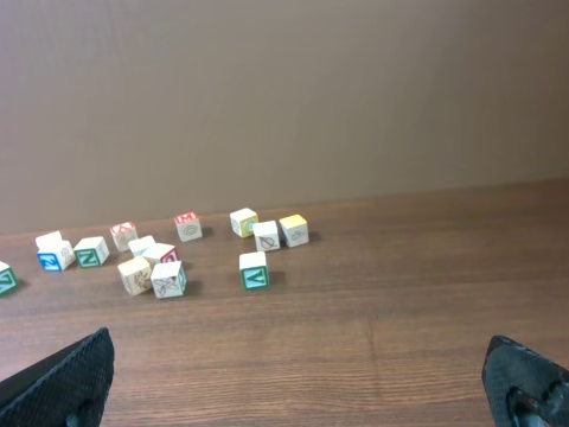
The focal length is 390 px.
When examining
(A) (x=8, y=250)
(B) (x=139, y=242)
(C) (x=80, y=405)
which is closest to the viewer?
(C) (x=80, y=405)

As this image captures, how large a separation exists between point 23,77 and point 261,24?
0.351 metres

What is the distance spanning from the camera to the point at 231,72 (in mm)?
556

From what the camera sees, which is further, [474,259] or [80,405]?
[474,259]

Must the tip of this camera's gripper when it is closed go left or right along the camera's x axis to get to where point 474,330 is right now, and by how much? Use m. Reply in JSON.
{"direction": "right", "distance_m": 0.171}

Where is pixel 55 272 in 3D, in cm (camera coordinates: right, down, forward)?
(-31.1, 8.0, 53.2)

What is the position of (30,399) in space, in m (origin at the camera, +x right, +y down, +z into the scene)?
(-0.044, 0.032, 0.068)

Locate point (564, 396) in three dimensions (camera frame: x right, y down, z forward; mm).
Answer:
(49, 32, 65)

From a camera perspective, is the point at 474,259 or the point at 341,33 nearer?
the point at 474,259

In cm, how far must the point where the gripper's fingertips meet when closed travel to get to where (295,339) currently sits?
28.1

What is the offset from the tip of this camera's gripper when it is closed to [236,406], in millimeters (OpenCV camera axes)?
(-41, 117, 209)

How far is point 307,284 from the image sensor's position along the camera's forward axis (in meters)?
0.441

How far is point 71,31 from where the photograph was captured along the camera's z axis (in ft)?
1.747

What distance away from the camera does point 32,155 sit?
0.611 metres

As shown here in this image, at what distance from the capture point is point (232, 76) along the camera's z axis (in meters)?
0.558

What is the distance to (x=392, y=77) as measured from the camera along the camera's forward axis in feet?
1.829

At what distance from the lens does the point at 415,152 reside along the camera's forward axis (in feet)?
1.994

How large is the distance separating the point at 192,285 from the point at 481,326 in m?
0.316

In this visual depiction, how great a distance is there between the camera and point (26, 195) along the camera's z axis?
641 mm

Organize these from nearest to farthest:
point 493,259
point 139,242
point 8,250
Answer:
point 493,259, point 139,242, point 8,250

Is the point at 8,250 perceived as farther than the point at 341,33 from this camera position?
Yes

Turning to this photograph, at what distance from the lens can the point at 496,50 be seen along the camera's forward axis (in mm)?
540

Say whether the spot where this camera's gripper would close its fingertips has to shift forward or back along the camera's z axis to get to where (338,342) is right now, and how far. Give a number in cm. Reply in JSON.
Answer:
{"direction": "forward", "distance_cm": 25.8}

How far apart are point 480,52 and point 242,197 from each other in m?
0.422

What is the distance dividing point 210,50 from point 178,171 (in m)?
0.192

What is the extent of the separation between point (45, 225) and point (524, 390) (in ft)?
2.441

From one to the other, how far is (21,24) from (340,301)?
1.825 ft
